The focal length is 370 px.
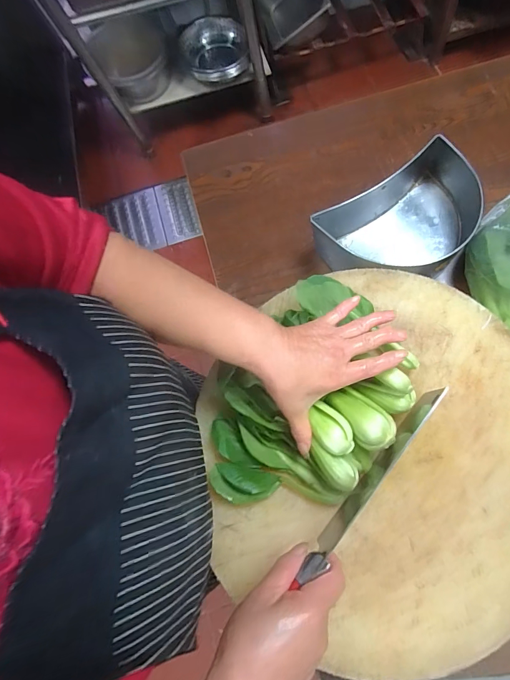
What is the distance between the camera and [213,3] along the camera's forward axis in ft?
3.957

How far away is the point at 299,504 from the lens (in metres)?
0.403

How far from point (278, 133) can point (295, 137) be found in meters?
0.032

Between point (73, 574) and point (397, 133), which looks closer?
point (73, 574)

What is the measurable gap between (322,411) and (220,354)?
0.118m

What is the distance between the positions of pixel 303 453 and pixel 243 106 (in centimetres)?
140.5

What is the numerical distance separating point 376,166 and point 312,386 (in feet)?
1.410

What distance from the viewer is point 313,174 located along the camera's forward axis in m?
0.589

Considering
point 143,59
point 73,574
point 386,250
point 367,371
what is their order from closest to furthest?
point 73,574, point 367,371, point 386,250, point 143,59

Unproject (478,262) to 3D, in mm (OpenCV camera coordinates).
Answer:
(303, -105, 434)

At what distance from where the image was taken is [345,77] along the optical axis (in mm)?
1356

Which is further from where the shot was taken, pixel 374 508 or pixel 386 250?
pixel 386 250

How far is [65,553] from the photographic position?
196 mm

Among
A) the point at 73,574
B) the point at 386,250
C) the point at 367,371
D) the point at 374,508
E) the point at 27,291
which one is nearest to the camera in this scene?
the point at 73,574

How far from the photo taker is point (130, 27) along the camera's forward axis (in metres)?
1.185

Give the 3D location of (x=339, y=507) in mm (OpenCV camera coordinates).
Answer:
(95, 170, 388)

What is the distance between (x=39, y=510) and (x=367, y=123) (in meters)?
0.647

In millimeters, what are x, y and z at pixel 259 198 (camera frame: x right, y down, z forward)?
(16, -236, 588)

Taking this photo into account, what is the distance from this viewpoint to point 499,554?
0.347 meters

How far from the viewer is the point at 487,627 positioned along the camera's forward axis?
0.336m

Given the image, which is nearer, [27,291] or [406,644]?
[27,291]

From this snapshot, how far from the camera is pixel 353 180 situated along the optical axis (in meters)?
0.571

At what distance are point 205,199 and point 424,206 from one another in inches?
13.87
